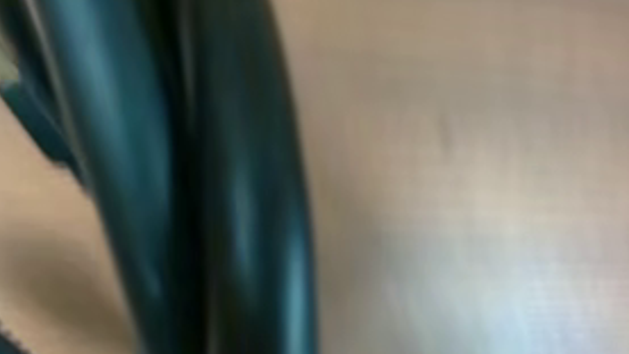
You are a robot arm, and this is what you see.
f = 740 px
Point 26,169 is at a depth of 8 inches.
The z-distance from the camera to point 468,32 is 11 inches.
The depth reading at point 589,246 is 11 inches.
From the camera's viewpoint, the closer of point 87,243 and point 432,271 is point 87,243.
